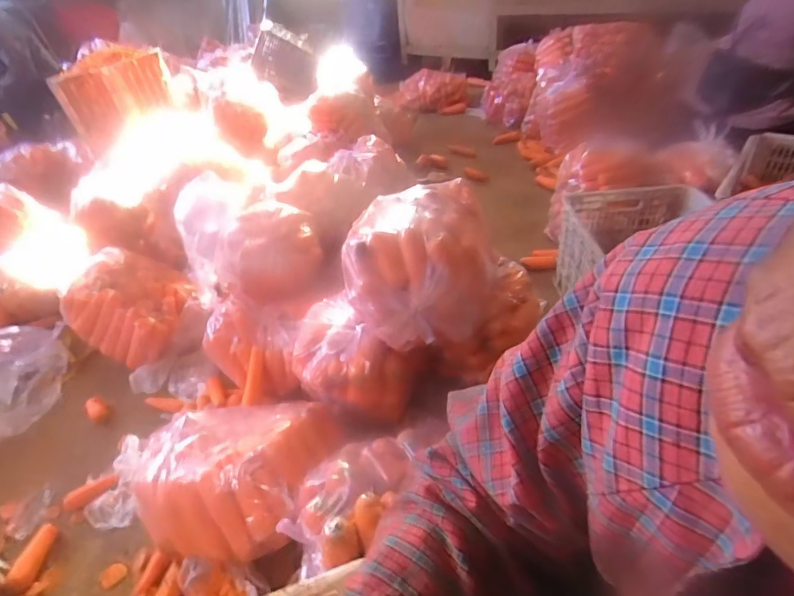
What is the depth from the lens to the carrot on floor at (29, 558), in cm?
83.4
